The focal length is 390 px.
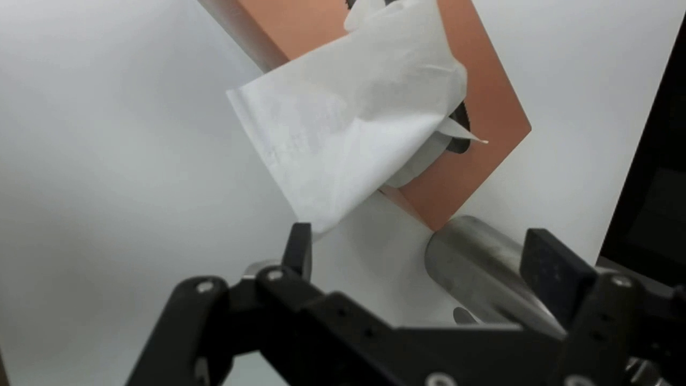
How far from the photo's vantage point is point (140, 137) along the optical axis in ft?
1.01

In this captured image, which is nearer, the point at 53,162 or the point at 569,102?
the point at 53,162

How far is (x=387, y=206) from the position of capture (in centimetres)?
44.0

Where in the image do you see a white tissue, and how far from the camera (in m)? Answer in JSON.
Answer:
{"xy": [348, 128], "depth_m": 0.173}

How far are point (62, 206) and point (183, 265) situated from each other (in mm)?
106

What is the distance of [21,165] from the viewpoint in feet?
0.92

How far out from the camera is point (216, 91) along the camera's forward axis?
0.32 m

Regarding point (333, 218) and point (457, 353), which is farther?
point (333, 218)

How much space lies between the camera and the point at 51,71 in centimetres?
27.0

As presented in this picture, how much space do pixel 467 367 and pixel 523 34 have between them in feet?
1.47

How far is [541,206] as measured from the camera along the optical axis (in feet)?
1.84

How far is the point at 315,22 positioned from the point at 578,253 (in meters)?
0.62

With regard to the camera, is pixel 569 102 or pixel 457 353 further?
pixel 569 102

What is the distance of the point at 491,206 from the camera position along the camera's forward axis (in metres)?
0.52

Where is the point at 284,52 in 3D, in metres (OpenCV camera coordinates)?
(-0.033, -0.077, 0.213)

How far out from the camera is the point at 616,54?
1.694ft

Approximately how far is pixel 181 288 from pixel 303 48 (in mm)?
153

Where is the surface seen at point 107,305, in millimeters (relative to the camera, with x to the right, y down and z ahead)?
(-208, 96, 344)
